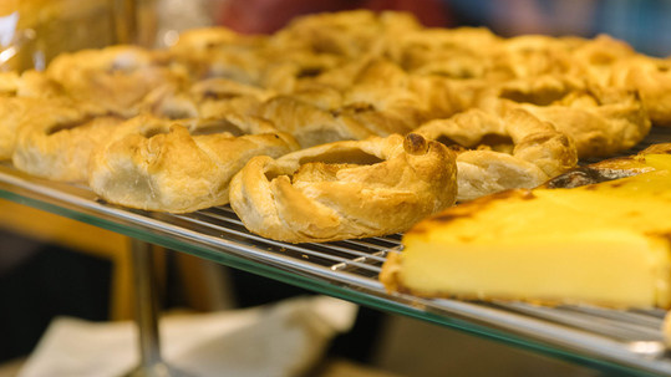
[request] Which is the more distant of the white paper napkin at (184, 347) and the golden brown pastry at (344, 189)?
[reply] the white paper napkin
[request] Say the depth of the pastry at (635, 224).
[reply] about 48.5 centimetres
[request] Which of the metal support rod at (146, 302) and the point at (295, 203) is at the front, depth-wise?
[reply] the point at (295, 203)
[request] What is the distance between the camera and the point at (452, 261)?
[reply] about 49.3 centimetres
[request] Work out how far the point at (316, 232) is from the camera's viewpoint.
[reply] about 54.8 centimetres
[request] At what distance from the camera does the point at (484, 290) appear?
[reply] about 49.1 centimetres
